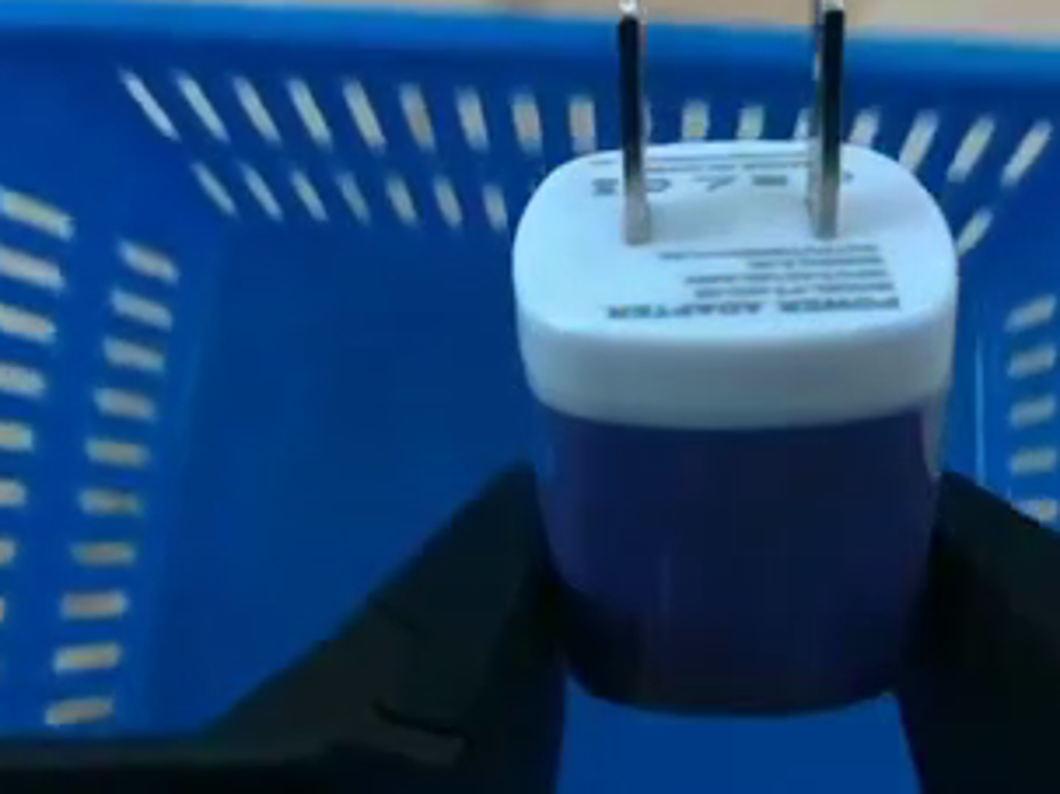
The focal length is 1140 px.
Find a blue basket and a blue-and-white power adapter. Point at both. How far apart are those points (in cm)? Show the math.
Blue basket: pixel (187, 407), depth ≈ 17.2 cm
Blue-and-white power adapter: pixel (732, 267), depth ≈ 7.7 cm
Offset across the image ≈ 7.7 cm
Depth offset = 17.2 − 7.7 = 9.5 cm
Distance = √(offset across the image² + depth offset²) = √(7.7² + 9.5²) = 12.2 cm
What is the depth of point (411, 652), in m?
0.067
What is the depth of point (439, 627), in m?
0.070
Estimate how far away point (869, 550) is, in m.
0.080
